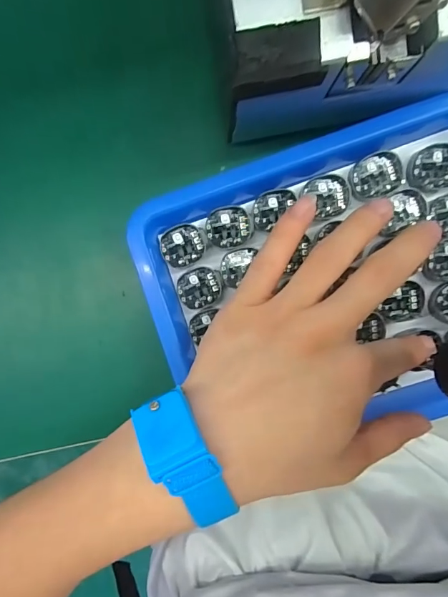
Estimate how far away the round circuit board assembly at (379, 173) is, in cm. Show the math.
Endpoints: (349, 183), (402, 168)
Physical size ≈ 3.2 cm
Apparent size = √((402 − 349)² + (183 − 168)²) = 55 px
Focal length ≈ 400 px
Depth = focal length × physical size / apparent size = 400 × 3.2 / 55 = 23.3 cm
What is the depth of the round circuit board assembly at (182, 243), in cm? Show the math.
Endpoints: (159, 245), (205, 245)
Physical size ≈ 2.8 cm
Apparent size = 205 − 159 = 46 px
Depth = focal length × physical size / apparent size = 400 × 2.8 / 46 = 24.3 cm
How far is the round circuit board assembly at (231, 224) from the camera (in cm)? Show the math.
Endpoints: (205, 227), (251, 227)
Physical size ≈ 2.7 cm
Apparent size = 251 − 205 = 46 px
Depth = focal length × physical size / apparent size = 400 × 2.7 / 46 = 23.5 cm
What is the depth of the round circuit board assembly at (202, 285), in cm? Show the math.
Endpoints: (176, 288), (222, 288)
Physical size ≈ 2.8 cm
Apparent size = 222 − 176 = 46 px
Depth = focal length × physical size / apparent size = 400 × 2.8 / 46 = 24.3 cm
